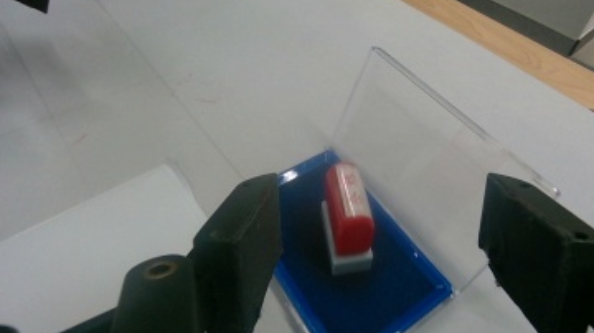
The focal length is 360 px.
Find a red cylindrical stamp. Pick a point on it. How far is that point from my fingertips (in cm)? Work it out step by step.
Where the fingertips would meet: pixel (377, 200), depth: about 11.2 cm
Red cylindrical stamp: pixel (345, 193), depth: about 18.3 cm
Forward = object depth - fingertip depth = 18.3 - 11.2 = 7.1 cm
Right of the fingertips: about -1.1 cm
Down from the fingertips: about 0.1 cm
Straight-line distance = sqrt(forward^2 + right^2 + down^2) = sqrt(7.1^2 + (-1.1)^2 + 0.1^2) = 7.2 cm
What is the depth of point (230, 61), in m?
0.355
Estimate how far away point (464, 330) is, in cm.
21.3
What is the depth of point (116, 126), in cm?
29.5
